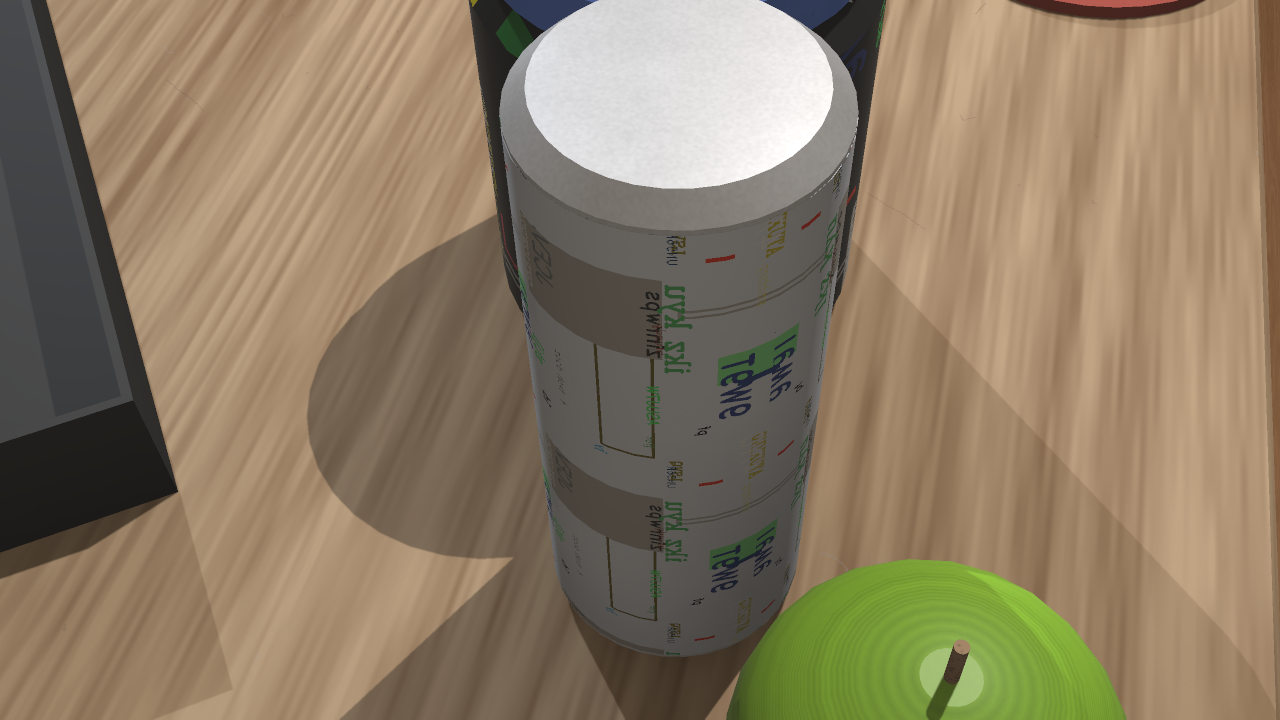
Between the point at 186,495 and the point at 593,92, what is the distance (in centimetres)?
16.8

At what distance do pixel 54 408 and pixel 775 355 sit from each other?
197 millimetres

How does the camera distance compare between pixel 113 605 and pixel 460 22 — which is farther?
pixel 460 22

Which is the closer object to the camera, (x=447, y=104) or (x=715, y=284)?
(x=715, y=284)

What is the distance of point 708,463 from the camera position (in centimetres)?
23.7

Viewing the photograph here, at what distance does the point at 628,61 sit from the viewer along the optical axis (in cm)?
20.9

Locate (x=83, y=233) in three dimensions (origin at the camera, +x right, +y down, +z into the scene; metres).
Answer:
(-0.129, -0.029, 0.327)

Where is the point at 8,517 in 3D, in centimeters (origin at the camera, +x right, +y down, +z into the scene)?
(-13.7, 3.4, 30.7)

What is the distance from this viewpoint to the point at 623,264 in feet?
0.657

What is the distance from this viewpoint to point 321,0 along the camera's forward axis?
0.436 m

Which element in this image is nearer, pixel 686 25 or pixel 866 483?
pixel 686 25

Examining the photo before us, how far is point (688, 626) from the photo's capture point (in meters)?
0.281

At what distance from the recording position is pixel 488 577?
0.308 m

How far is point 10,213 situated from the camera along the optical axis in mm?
376

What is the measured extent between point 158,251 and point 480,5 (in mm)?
135

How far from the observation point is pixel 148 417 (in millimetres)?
315

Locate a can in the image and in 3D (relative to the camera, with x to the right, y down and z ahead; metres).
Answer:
(677, 302), at (0.005, -0.008, 0.205)

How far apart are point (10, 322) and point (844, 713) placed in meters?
0.238
